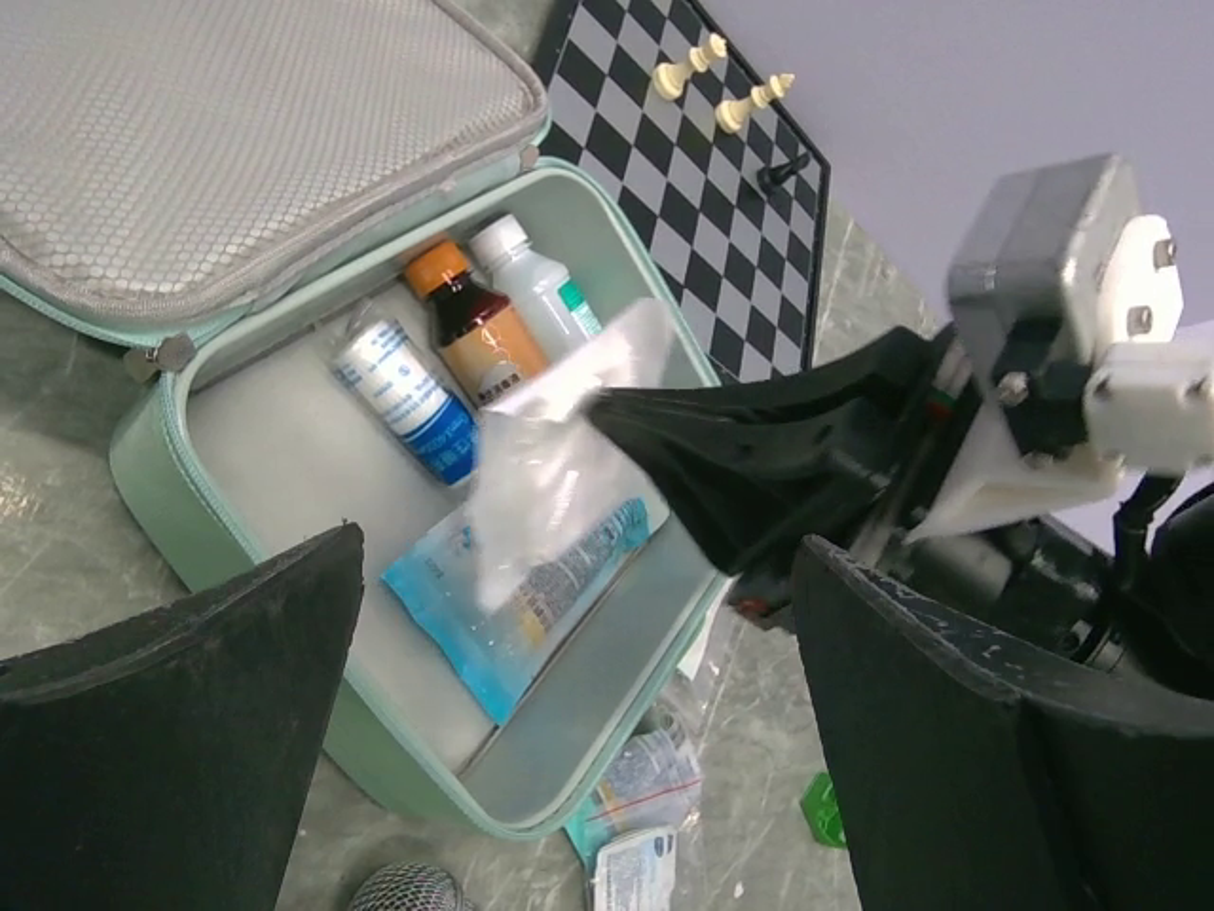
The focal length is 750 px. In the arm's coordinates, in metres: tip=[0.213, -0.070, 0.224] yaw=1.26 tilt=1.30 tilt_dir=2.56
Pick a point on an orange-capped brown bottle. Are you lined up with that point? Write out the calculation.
Orange-capped brown bottle: at (486, 346)
Spot straight below the gripper: (221, 612)
Error right in the picture ≈ 0.088 m
Error up in the picture ≈ 0.132 m
Picture right, in the arm's axes = (cos(yaw), sin(yaw)) = (cos(1.26), sin(1.26)) = (0.306, 0.952)
Picture up, in the arm's axes = (-sin(yaw), cos(yaw)) = (-0.952, 0.306)
Move = error right · picture right + error up · picture up = 0.088 · (0.306, 0.952) + 0.132 · (-0.952, 0.306) = (-0.099, 0.124) m
New position = tip + move = (0.213, -0.070) + (-0.099, 0.124) = (0.114, 0.054) m
Length of the move = √((-0.099)² + 0.124²) = 0.159 m
Lined up (within 0.02 m)? 0.159 ≥ 0.02, so no
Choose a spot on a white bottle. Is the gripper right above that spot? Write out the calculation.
White bottle: at (541, 289)
Spot straight below the gripper: (221, 612)
Error right in the picture ≈ 0.116 m
Error up in the picture ≈ 0.174 m
Picture right, in the arm's axes = (cos(yaw), sin(yaw)) = (cos(1.26), sin(1.26)) = (0.306, 0.952)
Picture up, in the arm's axes = (-sin(yaw), cos(yaw)) = (-0.952, 0.306)
Move = error right · picture right + error up · picture up = 0.116 · (0.306, 0.952) + 0.174 · (-0.952, 0.306) = (-0.130, 0.164) m
New position = tip + move = (0.213, -0.070) + (-0.130, 0.164) = (0.083, 0.094) m
Length of the move = √((-0.130)² + 0.164²) = 0.209 m
Lined up (within 0.02 m)? 0.209 ≥ 0.02, so no
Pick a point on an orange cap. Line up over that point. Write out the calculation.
Orange cap: at (444, 260)
Spot straight below the gripper: (221, 612)
Error right in the picture ≈ 0.062 m
Error up in the picture ≈ 0.169 m
Picture right, in the arm's axes = (cos(yaw), sin(yaw)) = (cos(1.26), sin(1.26)) = (0.306, 0.952)
Picture up, in the arm's axes = (-sin(yaw), cos(yaw)) = (-0.952, 0.306)
Move = error right · picture right + error up · picture up = 0.062 · (0.306, 0.952) + 0.169 · (-0.952, 0.306) = (-0.142, 0.111) m
New position = tip + move = (0.213, -0.070) + (-0.142, 0.111) = (0.071, 0.041) m
Length of the move = √((-0.142)² + 0.111²) = 0.180 m
Lined up to begin with (within 0.02 m)? 0.180 ≥ 0.02, so no
